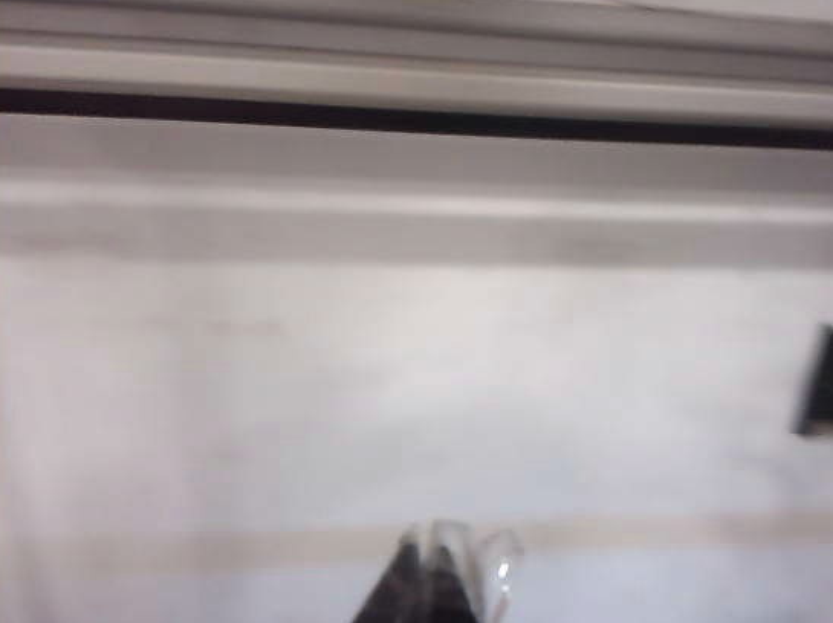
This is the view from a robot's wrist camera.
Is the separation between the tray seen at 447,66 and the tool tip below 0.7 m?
Yes
